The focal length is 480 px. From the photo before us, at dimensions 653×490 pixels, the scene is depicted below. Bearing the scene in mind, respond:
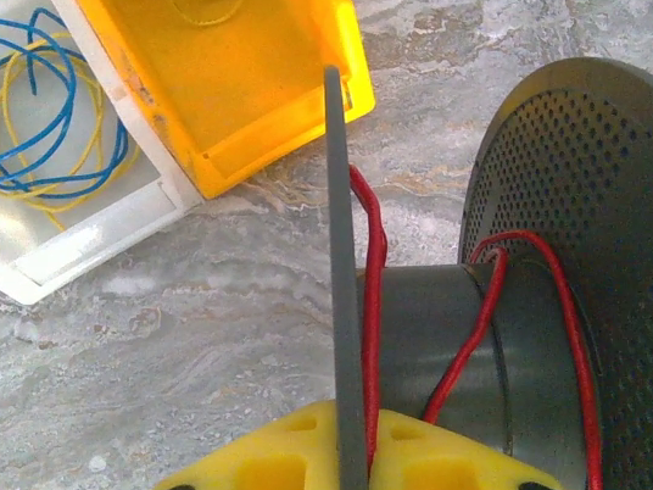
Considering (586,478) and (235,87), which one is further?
(235,87)

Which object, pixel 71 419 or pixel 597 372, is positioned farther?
pixel 71 419

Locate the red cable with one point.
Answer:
(375, 290)

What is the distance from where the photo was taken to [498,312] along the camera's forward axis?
122mm

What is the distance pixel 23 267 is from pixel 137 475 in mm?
147

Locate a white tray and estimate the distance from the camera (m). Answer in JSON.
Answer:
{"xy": [98, 221], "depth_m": 0.274}

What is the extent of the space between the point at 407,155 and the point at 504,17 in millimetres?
123

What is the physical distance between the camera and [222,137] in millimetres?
318

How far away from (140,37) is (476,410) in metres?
0.315

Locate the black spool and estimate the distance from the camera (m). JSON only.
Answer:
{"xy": [608, 266], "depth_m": 0.104}

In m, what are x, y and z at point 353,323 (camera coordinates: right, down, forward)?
(0.004, 0.011, 0.064)

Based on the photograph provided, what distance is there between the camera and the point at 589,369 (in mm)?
111

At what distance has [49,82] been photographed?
315mm

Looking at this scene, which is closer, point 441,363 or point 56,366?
point 441,363

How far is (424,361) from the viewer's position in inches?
4.54

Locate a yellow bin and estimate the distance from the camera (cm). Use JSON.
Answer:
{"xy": [256, 95], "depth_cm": 32.2}

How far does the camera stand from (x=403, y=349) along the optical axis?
0.116 m

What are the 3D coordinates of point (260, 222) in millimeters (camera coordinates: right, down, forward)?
(-44, -15, 319)

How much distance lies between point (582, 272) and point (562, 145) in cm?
3.2

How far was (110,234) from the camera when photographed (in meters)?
0.280

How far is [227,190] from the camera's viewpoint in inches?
12.62
